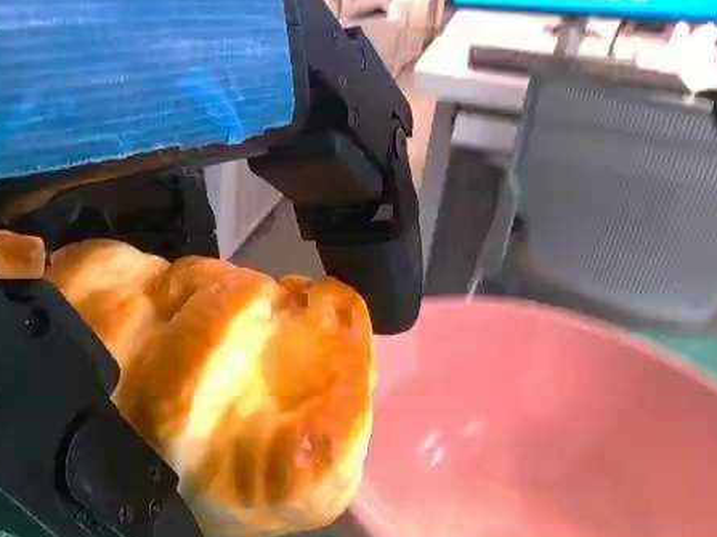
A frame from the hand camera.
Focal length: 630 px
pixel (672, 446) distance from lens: 31.2 centimetres
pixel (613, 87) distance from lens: 93.1 centimetres
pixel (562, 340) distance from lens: 34.6 centimetres
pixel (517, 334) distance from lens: 34.9 centimetres
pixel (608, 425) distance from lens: 33.3 centimetres
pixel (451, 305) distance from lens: 33.9 centimetres
